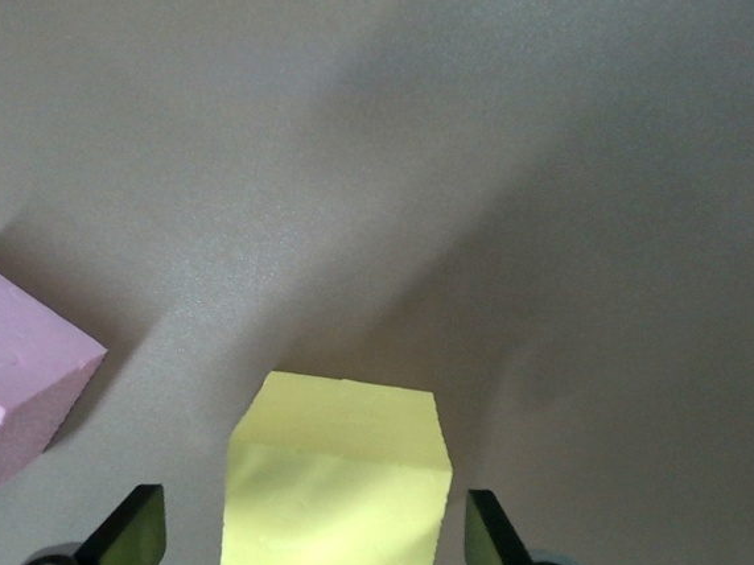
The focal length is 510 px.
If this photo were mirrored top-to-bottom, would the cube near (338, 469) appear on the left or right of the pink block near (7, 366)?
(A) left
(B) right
(B)
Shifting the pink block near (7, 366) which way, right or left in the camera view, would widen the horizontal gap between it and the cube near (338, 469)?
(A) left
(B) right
(A)
